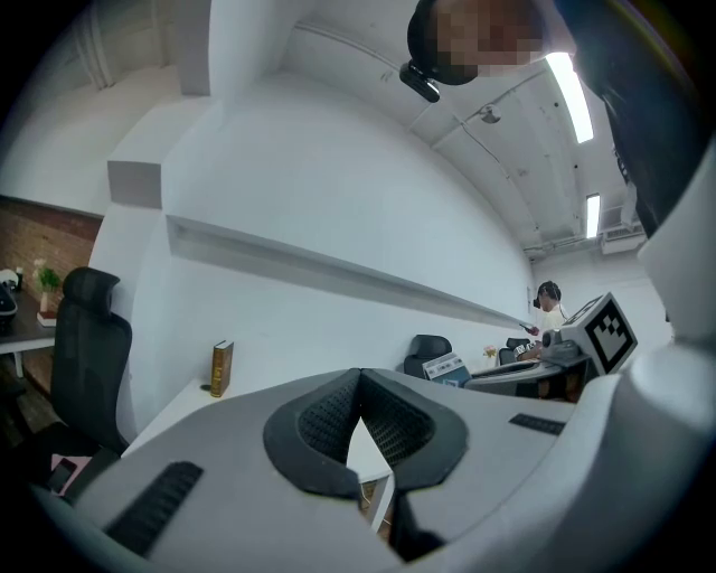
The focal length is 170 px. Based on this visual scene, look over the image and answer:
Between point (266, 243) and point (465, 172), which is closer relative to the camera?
point (266, 243)

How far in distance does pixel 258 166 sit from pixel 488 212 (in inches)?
105.03

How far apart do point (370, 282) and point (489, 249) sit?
5.634ft

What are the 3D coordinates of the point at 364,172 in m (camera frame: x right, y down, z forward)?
(0.030, -0.700, 0.951)

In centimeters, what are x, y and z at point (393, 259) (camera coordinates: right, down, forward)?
(19.9, -14.7, 97.5)

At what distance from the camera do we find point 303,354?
0.833 meters

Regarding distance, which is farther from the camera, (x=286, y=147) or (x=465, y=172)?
(x=465, y=172)

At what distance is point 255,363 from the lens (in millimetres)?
721

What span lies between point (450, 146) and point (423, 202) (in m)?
1.030

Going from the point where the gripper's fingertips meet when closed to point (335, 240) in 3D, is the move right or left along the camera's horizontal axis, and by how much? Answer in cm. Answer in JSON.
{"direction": "left", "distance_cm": 12.8}

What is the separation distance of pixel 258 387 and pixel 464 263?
1.769 metres

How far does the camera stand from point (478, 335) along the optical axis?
5.361ft

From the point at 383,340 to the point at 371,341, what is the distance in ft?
0.278

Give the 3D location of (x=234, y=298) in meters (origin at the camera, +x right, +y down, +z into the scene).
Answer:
(-0.601, 0.069, 0.704)

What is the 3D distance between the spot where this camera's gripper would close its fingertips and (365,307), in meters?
0.912

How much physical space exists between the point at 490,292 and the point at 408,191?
144.6cm

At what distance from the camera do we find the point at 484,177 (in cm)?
164.7

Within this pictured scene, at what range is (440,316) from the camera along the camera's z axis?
132.9 centimetres

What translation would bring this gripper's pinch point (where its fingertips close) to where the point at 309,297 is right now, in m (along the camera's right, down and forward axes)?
(-0.273, 0.017, 0.761)

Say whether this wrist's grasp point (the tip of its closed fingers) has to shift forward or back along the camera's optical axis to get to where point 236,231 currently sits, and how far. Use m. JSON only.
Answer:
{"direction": "forward", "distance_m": 0.500}

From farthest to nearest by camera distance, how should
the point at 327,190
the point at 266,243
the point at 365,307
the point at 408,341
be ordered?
1. the point at 408,341
2. the point at 365,307
3. the point at 327,190
4. the point at 266,243

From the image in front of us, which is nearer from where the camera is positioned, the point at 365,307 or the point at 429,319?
the point at 365,307

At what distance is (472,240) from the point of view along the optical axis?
1530 mm

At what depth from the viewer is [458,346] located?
4.729ft

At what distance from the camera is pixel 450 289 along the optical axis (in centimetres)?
122.6

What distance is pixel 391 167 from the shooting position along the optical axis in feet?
3.525

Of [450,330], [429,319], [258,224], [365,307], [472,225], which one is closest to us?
[258,224]
